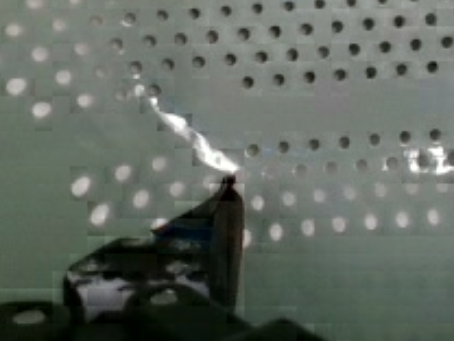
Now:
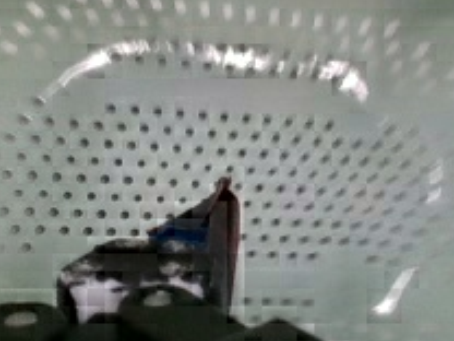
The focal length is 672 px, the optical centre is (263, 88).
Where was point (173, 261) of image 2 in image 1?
on the gripper
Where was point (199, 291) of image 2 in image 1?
on the gripper
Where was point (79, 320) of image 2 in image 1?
on the gripper
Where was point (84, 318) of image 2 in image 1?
on the gripper
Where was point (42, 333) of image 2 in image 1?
on the gripper
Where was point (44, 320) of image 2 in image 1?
on the gripper
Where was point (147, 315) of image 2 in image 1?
on the gripper
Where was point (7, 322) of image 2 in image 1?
on the gripper
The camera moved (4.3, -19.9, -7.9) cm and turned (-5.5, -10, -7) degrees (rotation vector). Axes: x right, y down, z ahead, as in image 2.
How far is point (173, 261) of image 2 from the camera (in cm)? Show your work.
In image 1: it moves with the camera, so can't triangulate
Depth ≈ 11.7 cm
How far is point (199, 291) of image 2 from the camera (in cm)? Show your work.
In image 1: it moves with the camera, so can't triangulate
Depth ≈ 10.8 cm
